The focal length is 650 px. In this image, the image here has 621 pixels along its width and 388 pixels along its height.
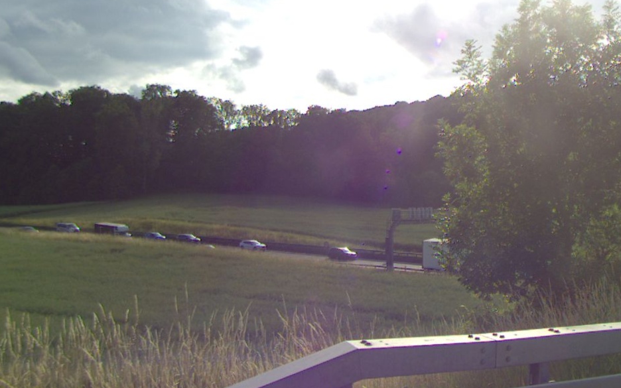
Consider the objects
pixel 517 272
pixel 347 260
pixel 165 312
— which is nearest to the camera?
pixel 517 272

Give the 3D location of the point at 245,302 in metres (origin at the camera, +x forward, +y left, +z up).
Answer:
(37.74, 3.63, -6.01)

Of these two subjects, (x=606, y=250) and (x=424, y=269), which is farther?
(x=424, y=269)

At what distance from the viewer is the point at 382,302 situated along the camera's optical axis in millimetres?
40360

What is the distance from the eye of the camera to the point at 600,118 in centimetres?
1191

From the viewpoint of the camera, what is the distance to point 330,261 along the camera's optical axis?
6494 cm

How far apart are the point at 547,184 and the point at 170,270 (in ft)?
156

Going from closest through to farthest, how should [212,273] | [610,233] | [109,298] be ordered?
[610,233], [109,298], [212,273]

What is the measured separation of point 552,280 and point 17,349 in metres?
19.3

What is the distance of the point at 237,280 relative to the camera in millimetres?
51359

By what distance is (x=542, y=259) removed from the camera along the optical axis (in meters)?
13.1

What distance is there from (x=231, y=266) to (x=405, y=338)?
110ft

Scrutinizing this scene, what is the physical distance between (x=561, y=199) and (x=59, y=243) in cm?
7689

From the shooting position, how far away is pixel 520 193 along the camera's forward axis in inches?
500

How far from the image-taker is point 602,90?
1239 centimetres

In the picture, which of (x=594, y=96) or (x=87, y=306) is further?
(x=87, y=306)

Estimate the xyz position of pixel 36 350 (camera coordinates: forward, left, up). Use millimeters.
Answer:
(22648, 9106, -5061)

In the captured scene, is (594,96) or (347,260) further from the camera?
(347,260)

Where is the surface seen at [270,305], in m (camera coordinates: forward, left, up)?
(36.70, 2.16, -6.00)

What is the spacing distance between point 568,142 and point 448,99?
2581 mm

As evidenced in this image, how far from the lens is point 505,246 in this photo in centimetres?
1286

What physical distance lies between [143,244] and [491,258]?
69.2 m

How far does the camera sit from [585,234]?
13080mm
